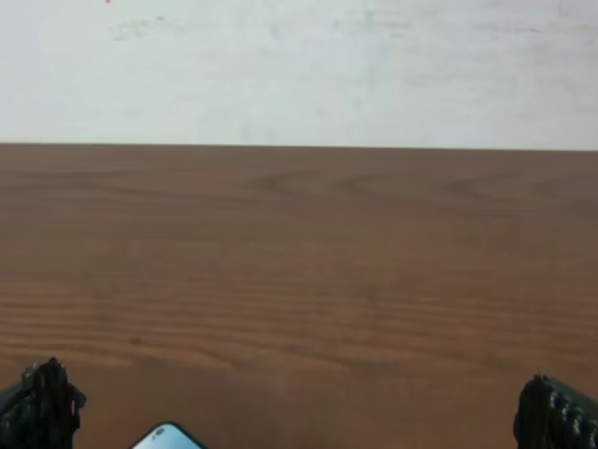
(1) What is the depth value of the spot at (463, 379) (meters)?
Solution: ~0.316 m
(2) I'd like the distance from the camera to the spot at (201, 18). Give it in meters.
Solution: ~0.546 m
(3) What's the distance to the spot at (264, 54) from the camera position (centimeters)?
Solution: ~56.6 cm
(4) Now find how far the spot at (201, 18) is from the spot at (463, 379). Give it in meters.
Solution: ~0.443 m
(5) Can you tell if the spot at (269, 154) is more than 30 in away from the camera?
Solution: no
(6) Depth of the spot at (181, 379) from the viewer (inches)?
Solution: ~12.3 in
